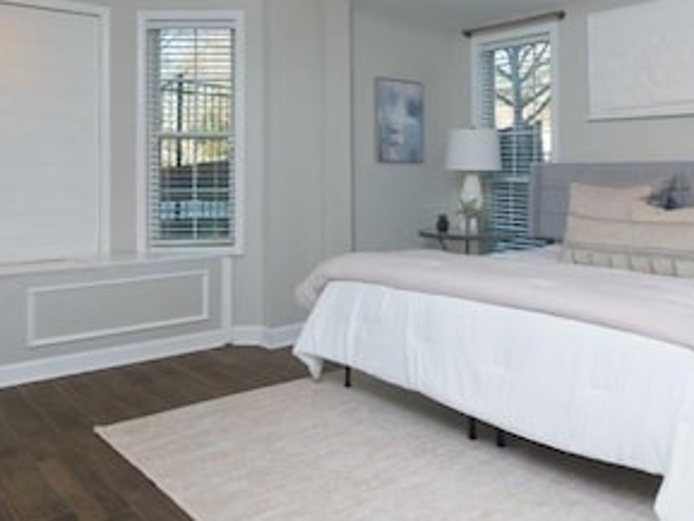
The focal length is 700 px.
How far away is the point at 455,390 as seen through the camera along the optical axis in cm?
293

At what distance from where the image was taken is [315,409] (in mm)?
3500

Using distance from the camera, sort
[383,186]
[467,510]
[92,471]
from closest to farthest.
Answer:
[467,510]
[92,471]
[383,186]

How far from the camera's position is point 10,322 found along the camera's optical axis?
160 inches

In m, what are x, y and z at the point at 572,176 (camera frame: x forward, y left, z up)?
(4.50, -1.50, 0.56)

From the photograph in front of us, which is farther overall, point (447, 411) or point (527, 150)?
point (527, 150)

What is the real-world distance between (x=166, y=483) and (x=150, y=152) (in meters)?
2.60

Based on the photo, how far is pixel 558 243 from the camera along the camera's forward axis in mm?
4563

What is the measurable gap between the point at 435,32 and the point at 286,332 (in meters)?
2.62

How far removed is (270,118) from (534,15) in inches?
80.1

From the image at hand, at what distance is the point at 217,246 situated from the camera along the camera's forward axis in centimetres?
489

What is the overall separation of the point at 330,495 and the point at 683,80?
3079 mm

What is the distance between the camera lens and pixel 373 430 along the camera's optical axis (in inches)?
126

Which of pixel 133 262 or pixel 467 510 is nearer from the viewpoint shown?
pixel 467 510

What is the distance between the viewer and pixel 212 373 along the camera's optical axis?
13.7ft

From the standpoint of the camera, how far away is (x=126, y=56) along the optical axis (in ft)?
15.2

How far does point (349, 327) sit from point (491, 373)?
38.0 inches

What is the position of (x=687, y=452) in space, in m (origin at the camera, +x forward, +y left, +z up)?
(2.05, -0.99, -0.55)

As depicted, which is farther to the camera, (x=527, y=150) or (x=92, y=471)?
(x=527, y=150)

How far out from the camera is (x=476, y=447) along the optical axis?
2.99 metres

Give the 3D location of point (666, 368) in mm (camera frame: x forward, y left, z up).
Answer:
(2153, -991, -329)

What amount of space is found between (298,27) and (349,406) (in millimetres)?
2596

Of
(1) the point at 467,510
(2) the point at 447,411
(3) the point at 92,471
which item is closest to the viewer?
(1) the point at 467,510
